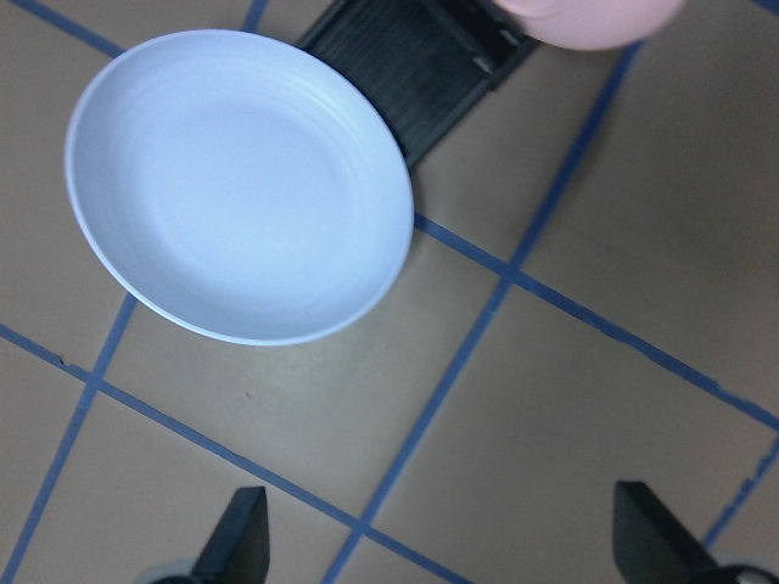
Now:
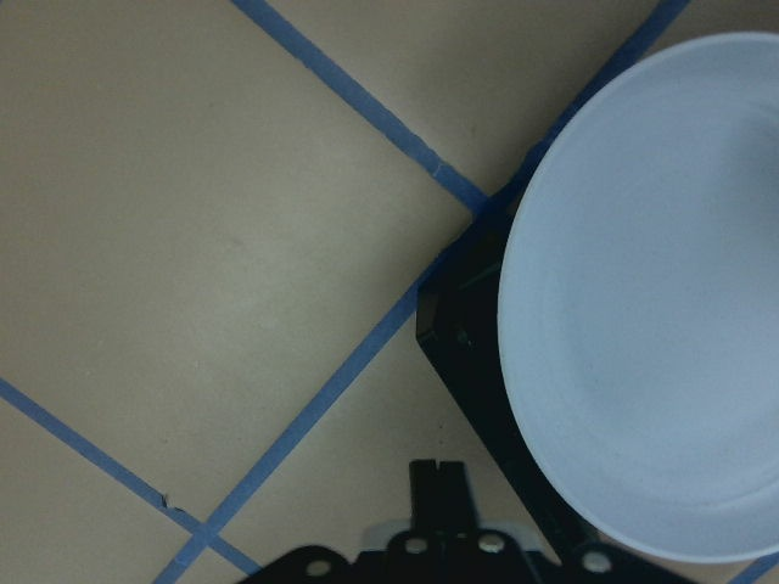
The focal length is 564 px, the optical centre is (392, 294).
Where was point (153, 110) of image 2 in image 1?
[3, 88]
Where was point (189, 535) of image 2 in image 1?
[83, 384]
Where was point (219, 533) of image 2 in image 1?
[103, 378]
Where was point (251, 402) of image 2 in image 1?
[102, 274]
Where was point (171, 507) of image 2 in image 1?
[67, 364]
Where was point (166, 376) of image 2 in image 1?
[44, 266]
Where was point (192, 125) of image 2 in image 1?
[28, 93]
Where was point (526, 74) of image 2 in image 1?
[219, 18]
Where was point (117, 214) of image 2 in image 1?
out of view
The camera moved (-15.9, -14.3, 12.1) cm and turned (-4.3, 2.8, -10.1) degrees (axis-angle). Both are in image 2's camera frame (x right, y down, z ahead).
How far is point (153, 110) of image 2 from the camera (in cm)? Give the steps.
Match in image 1: (3, 88)
Lens distortion: small
With the camera's turn undone = (3, 88) rotated by (4.3, -2.8, 10.1) degrees = (-5, -43)
Parallax in x = -5 - 153 = -158 px
Pixels from centre = -5 - 392 = -397 px
Depth = (focal length * move right - pixels from centre * move ahead) / parallax = (564 * (-15.9) - (-397) * 12.1) / (-158) = (-8967.6 - (-4803.7)) / (-158) = -4163.9 / (-158) = 26.4 cm
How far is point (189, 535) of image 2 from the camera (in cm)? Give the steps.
Match in image 1: (83, 384)
Lens distortion: small
With the camera's turn undone = (83, 384) rotated by (4.3, -2.8, 10.1) degrees = (40, 284)
Parallax in y = 284 - 535 = -251 px
Pixels from centre = 284 - 294 = -10 px
Depth = (focal length * move down - pixels from centre * move ahead) / parallax = (564 * (-14.3) - (-10) * 12.1) / (-251) = (-8065.2 - (-121)) / (-251) = -7944.2 / (-251) = 31.7 cm
